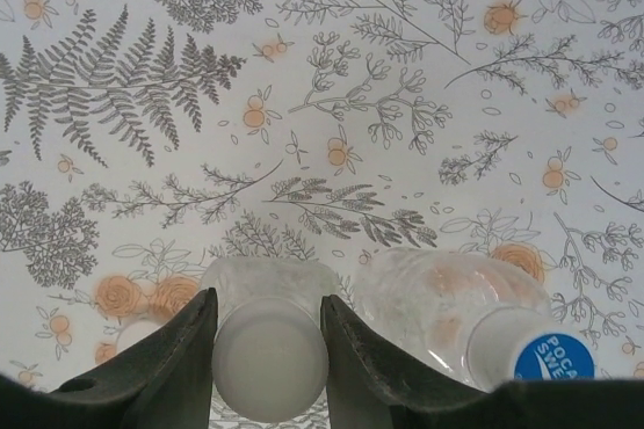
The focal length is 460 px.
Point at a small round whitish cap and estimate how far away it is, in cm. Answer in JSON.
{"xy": [270, 361], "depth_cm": 13.1}
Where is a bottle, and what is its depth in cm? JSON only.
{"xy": [467, 314], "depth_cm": 16.5}
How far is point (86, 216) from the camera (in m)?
0.292
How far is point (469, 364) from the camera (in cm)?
15.3
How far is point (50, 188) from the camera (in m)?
0.292
